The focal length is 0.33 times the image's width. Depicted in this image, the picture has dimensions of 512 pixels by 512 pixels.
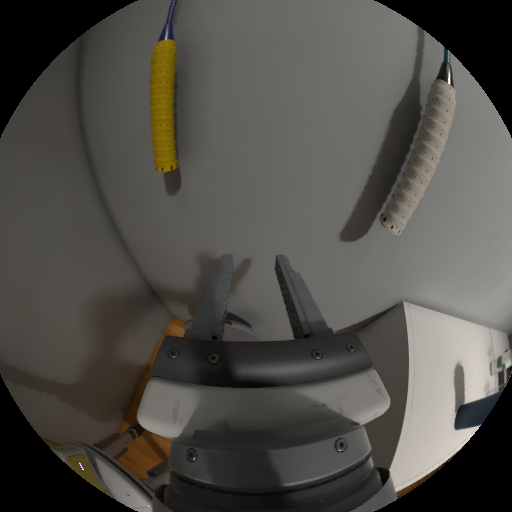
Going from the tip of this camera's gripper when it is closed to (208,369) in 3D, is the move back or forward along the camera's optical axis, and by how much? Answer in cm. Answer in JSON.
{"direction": "back", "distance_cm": 12.2}

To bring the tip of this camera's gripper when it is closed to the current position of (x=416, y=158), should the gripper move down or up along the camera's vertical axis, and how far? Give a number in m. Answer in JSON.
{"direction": "up", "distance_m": 0.092}

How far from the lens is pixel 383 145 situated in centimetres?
11.6

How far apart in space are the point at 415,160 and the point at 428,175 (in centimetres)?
1.8

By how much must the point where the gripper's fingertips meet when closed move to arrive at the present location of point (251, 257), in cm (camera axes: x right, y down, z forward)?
(-0.7, -0.3, 14.4)

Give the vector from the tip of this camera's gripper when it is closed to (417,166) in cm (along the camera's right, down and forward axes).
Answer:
(14.5, -8.5, -8.2)

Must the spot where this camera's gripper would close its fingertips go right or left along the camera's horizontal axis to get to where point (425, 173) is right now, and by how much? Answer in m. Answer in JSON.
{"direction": "right", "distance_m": 0.152}

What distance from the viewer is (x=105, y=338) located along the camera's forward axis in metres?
0.421

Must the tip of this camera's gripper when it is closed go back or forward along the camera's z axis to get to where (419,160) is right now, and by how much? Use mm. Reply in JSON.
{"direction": "back", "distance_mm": 87}

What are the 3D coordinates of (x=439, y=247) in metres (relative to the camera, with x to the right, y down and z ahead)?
(0.290, -0.013, 0.155)

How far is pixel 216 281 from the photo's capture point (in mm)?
115

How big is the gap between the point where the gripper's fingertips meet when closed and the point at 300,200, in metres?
0.102

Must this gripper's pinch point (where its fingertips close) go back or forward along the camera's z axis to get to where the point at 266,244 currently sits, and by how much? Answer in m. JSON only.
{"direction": "forward", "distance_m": 0.109}

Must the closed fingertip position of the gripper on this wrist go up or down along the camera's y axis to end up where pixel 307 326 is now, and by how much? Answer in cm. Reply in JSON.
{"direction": "down", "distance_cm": 3.0}

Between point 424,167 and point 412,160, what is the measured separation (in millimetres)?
14

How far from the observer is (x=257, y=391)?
0.129 feet

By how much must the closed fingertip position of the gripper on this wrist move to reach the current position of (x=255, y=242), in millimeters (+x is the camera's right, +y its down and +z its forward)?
(1, -28, 113)

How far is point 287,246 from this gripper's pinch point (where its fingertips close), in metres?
0.112

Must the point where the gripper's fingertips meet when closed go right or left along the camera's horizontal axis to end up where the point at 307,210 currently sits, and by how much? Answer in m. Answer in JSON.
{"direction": "right", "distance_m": 0.069}
